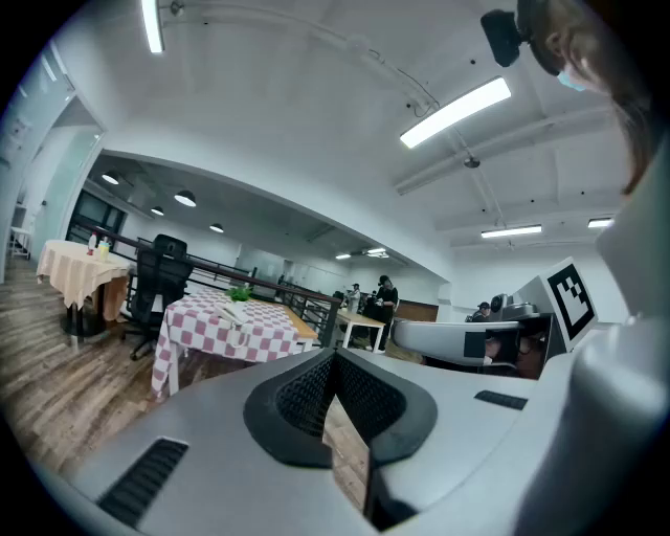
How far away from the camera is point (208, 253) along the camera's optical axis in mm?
5277

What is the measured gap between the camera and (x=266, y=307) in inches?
61.01

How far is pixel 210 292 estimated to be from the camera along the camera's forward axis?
4.365 ft

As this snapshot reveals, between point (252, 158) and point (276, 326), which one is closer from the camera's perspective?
point (276, 326)

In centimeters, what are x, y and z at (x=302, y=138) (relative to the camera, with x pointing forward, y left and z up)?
(214.8, 52.4, 215.5)

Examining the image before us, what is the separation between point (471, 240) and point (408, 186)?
8.263ft

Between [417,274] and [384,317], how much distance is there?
3042 mm

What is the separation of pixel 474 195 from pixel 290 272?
6.266m

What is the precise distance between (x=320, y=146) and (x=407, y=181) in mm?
1703

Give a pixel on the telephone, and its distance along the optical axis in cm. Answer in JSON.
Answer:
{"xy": [236, 312], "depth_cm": 84.3}

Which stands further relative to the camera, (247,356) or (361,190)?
(361,190)

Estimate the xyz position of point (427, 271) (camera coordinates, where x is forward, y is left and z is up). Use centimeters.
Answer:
(347.5, -224.6, -5.6)

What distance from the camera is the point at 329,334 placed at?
232.0cm

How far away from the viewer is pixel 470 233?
3354mm

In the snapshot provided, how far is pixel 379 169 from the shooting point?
8.843 ft

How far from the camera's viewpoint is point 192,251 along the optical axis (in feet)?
16.250

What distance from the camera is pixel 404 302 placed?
205.67 inches

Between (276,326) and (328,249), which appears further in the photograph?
(328,249)
